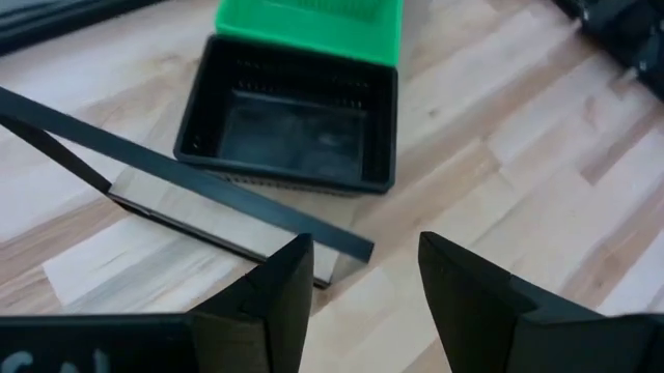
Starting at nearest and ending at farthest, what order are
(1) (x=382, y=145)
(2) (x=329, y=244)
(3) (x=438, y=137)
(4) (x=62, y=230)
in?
(2) (x=329, y=244), (1) (x=382, y=145), (4) (x=62, y=230), (3) (x=438, y=137)

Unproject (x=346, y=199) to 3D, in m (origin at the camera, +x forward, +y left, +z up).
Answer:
(0.307, -0.010, -0.008)

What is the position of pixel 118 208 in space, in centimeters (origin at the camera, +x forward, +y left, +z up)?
(31.6, 20.6, -1.8)

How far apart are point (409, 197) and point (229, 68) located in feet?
0.73

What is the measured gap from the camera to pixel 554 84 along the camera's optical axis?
0.47 meters

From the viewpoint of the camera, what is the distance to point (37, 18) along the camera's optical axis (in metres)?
0.36

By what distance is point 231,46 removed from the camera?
277 millimetres

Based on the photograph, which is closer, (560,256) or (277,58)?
(277,58)

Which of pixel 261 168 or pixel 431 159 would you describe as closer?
pixel 261 168

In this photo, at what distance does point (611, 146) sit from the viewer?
0.44m

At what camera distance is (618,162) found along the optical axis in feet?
1.43

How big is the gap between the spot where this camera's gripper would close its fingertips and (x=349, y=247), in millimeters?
44

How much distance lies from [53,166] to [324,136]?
261 millimetres

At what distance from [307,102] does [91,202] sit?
22.5 cm

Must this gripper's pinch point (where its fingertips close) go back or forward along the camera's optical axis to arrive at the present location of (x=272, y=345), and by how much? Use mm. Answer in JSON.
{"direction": "back", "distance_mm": 47}

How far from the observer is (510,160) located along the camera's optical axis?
0.41 meters

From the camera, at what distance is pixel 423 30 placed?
467 mm

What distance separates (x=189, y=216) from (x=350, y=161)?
5.79 inches

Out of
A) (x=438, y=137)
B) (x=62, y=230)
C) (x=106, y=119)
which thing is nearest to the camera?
(x=62, y=230)

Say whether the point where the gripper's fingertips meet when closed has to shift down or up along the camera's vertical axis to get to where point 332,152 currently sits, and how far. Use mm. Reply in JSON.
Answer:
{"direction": "up", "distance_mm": 54}

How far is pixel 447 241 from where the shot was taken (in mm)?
96

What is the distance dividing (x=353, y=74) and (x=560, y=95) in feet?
1.14

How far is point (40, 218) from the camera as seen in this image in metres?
0.30

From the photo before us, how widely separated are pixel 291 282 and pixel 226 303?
0.052 feet

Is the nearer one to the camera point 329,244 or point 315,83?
point 329,244

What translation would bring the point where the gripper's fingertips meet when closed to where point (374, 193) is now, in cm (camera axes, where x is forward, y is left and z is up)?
(14.1, -1.9, 1.7)

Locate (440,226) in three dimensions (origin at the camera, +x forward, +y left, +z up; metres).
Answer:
(0.362, -0.114, -0.039)
